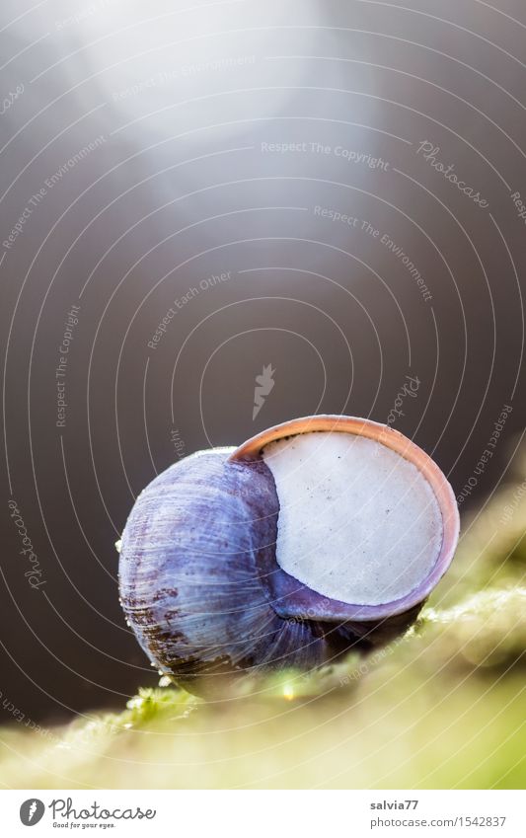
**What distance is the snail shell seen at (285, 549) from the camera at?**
about 10.8cm

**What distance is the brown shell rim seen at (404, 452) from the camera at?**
about 10.8cm

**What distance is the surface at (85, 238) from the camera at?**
about 15.5cm

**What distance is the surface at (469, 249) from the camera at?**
about 15.1cm

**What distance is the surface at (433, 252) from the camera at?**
about 15.2cm

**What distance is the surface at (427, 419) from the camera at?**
about 15.6cm

